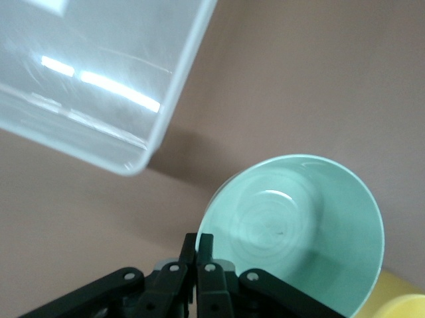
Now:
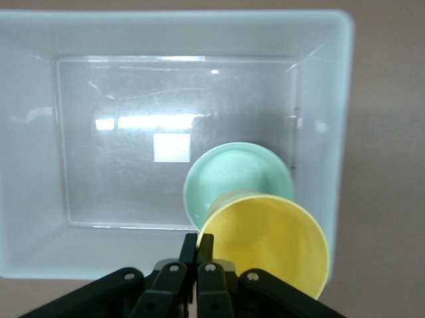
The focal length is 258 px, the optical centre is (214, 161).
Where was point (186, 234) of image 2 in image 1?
on the gripper
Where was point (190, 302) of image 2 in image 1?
on the gripper
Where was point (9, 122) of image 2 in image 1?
out of view
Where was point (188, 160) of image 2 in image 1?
[61, 13]
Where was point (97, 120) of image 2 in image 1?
out of view
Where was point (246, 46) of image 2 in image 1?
out of view
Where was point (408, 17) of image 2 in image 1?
out of view
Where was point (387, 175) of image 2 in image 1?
[289, 126]
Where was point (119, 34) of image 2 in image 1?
out of view
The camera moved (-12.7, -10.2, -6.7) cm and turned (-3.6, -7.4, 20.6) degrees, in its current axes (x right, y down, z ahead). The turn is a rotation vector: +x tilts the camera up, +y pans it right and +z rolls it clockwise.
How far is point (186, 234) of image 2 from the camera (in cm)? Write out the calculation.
In image 1: it moves with the camera, so can't triangulate
Estimated depth ≈ 15.9 cm
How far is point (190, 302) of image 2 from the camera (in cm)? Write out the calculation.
In image 1: it moves with the camera, so can't triangulate
Estimated depth ≈ 13.3 cm
